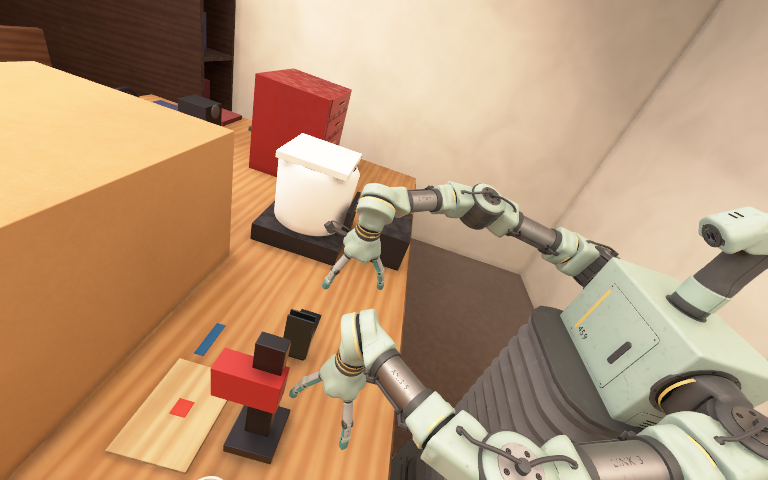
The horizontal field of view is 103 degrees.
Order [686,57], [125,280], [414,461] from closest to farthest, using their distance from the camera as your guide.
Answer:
1. [125,280]
2. [414,461]
3. [686,57]

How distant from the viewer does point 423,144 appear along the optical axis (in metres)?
2.79

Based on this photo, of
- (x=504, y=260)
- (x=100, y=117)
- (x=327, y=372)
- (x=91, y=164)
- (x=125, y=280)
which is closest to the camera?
(x=327, y=372)

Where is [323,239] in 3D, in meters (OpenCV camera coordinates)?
(-0.278, -0.002, 1.405)

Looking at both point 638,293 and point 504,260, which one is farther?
point 504,260

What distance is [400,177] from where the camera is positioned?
2598 mm

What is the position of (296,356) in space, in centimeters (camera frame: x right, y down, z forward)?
(-28.1, 37.5, 98.5)

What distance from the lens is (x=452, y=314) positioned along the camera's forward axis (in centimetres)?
252.4

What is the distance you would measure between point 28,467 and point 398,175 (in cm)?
239.6

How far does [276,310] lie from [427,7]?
2.40 m

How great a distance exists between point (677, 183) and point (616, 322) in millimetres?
1963

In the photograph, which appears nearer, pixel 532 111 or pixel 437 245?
pixel 532 111

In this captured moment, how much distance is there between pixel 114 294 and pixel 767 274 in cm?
244.2

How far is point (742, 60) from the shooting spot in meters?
1.79

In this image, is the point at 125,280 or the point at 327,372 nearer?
the point at 327,372

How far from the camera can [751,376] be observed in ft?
1.58

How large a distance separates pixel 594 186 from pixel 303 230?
8.533 ft

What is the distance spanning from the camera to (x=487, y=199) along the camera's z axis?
71.9 centimetres

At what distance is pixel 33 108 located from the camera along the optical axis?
0.74 metres

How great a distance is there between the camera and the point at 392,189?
24.65 inches

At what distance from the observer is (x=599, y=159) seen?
2674mm

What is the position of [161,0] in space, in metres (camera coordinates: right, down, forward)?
(-1.499, -1.614, 2.064)

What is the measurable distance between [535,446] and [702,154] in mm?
2386
